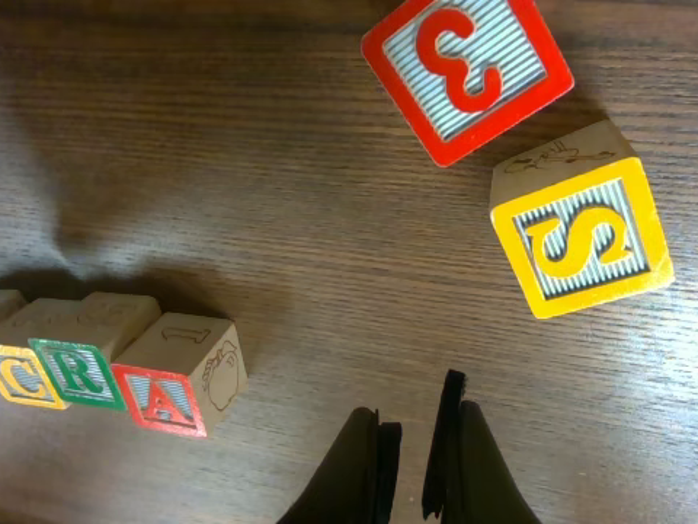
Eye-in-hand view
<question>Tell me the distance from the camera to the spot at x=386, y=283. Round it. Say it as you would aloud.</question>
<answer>fifteen centimetres</answer>
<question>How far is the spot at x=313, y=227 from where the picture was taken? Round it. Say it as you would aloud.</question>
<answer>fifteen centimetres</answer>
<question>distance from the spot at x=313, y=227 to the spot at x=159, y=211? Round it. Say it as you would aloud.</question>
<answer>six centimetres</answer>
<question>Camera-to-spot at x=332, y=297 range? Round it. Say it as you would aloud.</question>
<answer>sixteen centimetres</answer>
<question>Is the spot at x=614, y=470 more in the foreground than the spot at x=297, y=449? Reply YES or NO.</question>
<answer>YES</answer>
